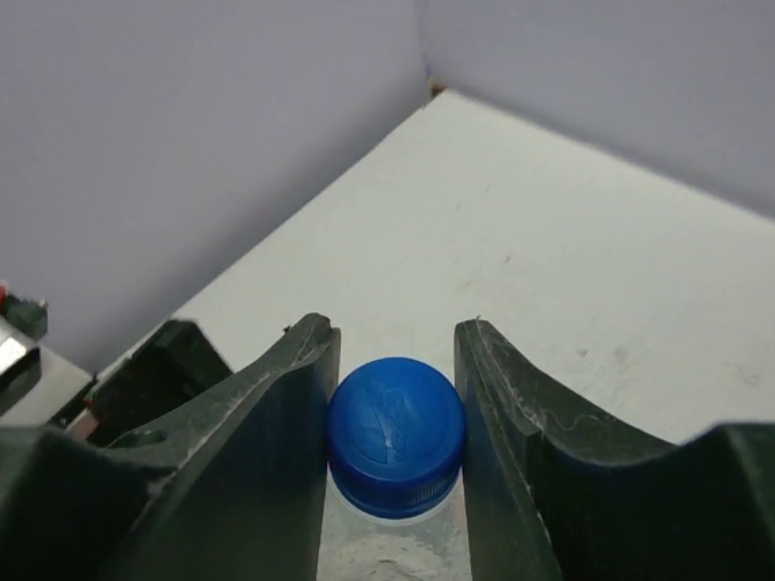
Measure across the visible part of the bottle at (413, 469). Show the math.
True span ≈ 2.6 cm
Edge pixels: (329, 469), (459, 469)
Apparent span = 459 − 329 = 130 px
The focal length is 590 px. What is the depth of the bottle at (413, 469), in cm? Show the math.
Distance = focal length × true span ÷ apparent span = 590 × 2.6 ÷ 130 = 11.8 cm
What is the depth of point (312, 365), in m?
0.109
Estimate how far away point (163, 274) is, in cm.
79.1
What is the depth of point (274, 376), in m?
0.098
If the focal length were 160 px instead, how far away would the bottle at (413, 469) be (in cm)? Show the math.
Distance = focal length × true span ÷ apparent span = 160 × 2.6 ÷ 130 = 3.2 cm
